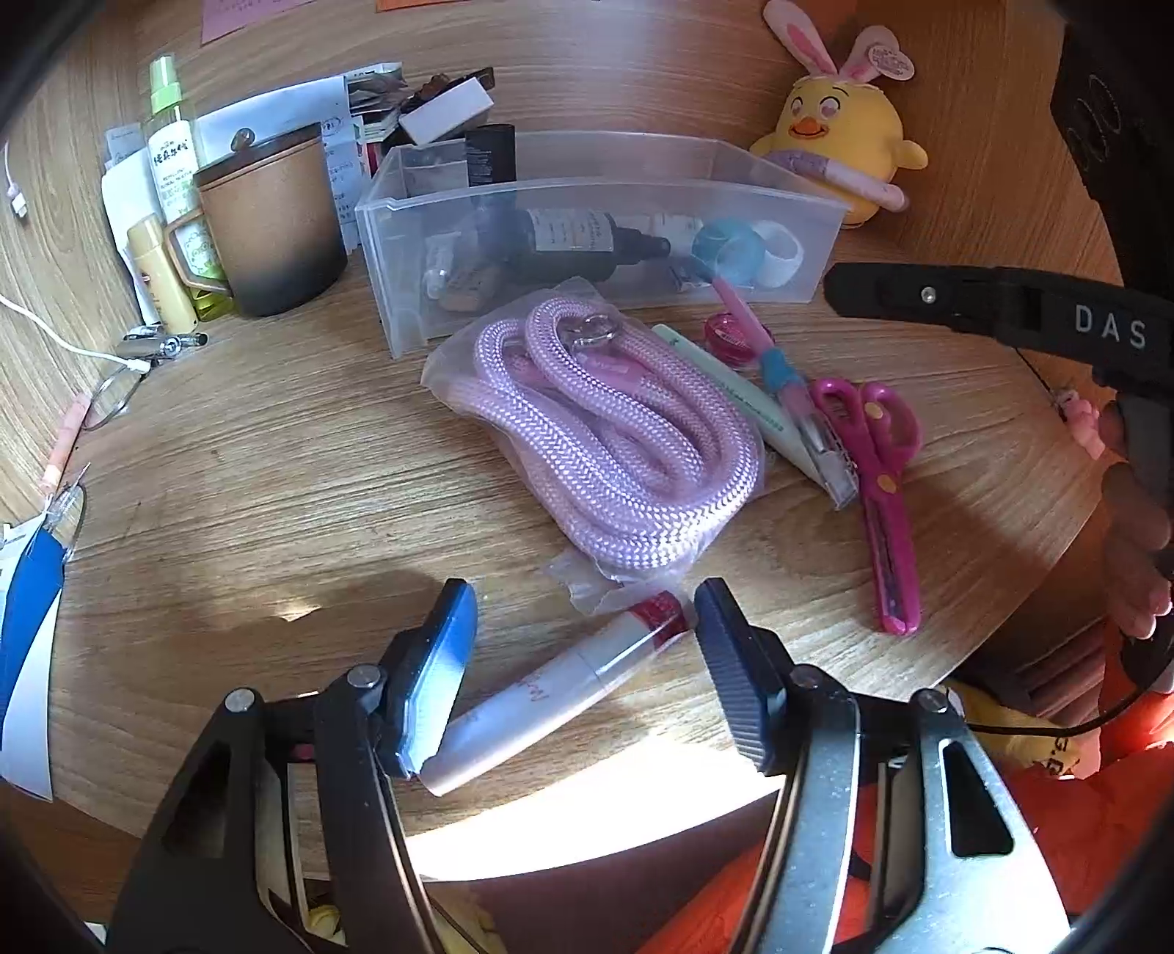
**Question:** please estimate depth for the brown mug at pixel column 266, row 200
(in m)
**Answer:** 0.171 m

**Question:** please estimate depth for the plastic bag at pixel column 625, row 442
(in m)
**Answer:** 0.143 m

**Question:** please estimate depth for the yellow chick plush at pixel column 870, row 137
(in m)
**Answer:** 0.270 m

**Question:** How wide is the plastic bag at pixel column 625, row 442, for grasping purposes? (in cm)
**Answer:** 7.0 cm

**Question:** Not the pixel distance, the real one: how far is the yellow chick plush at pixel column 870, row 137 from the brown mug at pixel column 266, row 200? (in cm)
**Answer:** 48.6 cm

